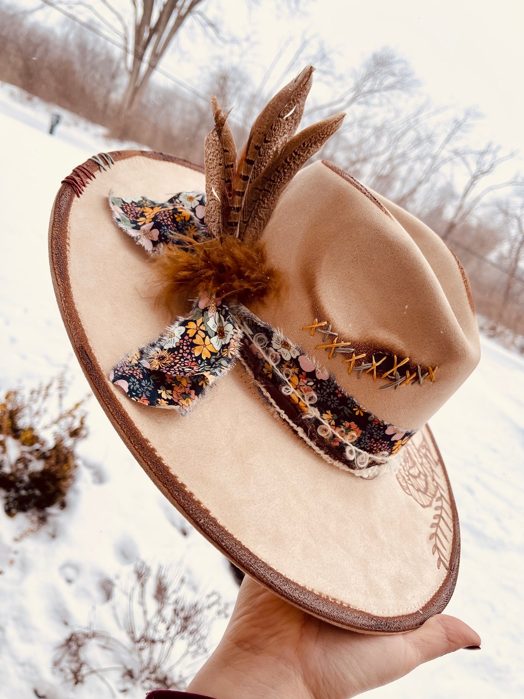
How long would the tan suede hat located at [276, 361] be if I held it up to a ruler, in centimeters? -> Around 35 centimeters long.
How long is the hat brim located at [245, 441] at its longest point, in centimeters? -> My estimate is 36 centimeters.
